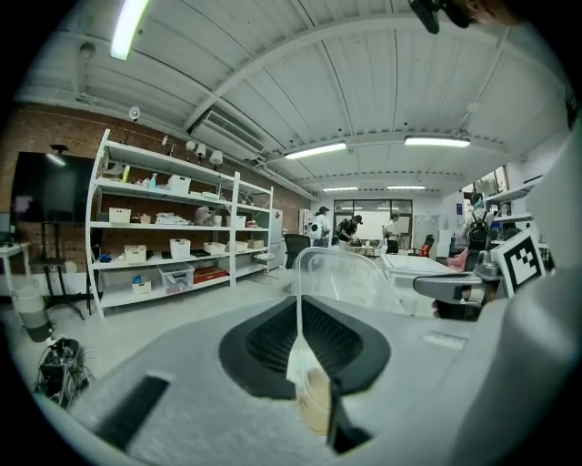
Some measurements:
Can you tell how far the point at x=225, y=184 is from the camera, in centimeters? 224
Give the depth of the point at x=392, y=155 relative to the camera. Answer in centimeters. 242
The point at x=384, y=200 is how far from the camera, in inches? 178
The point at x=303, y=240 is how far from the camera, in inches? 76
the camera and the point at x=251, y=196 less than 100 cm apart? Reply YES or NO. NO
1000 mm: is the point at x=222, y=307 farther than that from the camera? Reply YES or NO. YES
